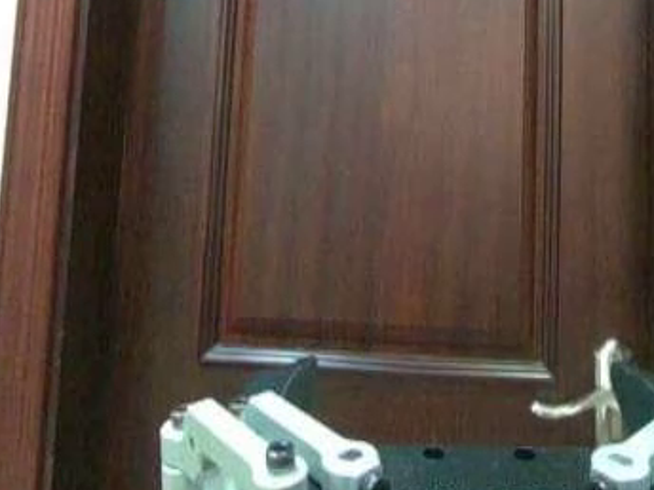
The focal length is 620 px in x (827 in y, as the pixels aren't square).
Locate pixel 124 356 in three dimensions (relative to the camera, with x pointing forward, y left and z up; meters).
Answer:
(0.828, 0.244, -0.100)

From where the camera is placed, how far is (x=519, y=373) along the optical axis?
2.395 feet

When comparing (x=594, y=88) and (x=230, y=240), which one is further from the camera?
(x=230, y=240)

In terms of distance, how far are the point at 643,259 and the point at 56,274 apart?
674 millimetres

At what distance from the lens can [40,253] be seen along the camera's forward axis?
739 mm

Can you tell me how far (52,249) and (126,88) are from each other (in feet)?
0.594

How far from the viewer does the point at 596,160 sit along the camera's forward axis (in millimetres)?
717

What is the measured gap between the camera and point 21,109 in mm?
750

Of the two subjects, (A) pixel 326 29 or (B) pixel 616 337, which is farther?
(A) pixel 326 29

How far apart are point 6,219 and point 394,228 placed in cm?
43.1

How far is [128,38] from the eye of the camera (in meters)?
0.825

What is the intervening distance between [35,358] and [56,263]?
0.255 feet

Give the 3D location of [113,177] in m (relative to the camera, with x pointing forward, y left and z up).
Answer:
(0.816, 0.258, 0.065)

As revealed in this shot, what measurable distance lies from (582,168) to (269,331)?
0.417 m

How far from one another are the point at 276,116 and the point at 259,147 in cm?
3.6

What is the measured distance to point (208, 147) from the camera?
821mm

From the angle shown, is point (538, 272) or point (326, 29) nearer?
point (538, 272)

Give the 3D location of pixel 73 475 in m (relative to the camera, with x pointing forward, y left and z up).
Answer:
(0.780, 0.281, -0.194)

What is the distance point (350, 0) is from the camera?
0.792 meters

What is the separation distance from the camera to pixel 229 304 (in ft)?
2.655

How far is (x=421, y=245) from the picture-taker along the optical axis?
0.763m
